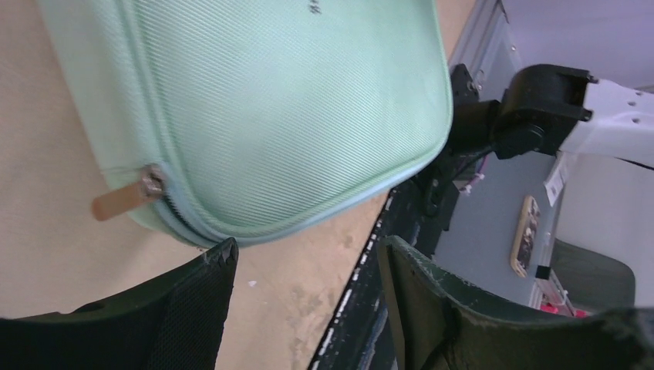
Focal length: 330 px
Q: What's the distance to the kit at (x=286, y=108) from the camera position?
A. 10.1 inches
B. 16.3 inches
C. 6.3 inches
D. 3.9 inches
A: C
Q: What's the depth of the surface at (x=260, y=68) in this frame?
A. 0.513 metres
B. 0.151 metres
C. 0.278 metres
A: B
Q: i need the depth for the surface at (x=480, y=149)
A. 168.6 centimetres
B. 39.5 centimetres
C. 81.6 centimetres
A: B
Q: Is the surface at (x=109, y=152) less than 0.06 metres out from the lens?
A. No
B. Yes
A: A
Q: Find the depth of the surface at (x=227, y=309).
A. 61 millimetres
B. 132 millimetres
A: B
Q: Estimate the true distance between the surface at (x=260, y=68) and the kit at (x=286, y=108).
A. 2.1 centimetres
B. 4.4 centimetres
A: A
